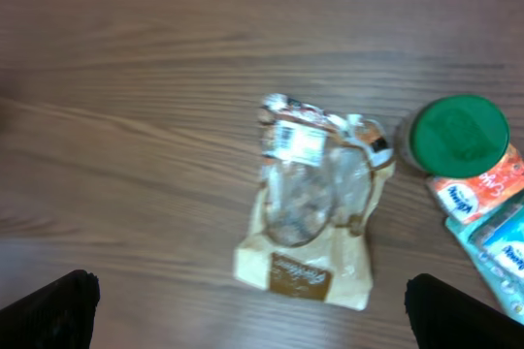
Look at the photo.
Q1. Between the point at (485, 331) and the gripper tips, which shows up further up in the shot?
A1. The gripper tips

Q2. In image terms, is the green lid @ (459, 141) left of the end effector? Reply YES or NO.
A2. NO

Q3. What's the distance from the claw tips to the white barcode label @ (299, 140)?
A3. Approx. 23.5 cm

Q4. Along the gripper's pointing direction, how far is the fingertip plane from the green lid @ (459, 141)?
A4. Approx. 15.7 cm

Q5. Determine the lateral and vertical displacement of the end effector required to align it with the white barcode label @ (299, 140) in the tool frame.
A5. Right by 3.8 cm / down by 3.0 cm

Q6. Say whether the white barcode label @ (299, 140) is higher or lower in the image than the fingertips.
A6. Higher

